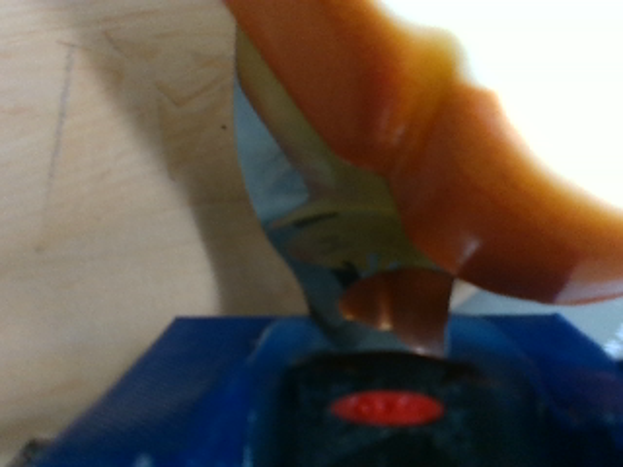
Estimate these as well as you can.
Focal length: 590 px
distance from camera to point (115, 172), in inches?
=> 4.6 inches.
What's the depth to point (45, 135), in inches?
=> 4.8 inches.
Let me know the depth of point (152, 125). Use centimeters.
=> 12.4 centimeters.
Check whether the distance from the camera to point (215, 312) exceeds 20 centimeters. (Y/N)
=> N.
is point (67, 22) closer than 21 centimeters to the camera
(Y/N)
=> Y.
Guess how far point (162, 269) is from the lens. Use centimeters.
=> 10.9 centimeters.
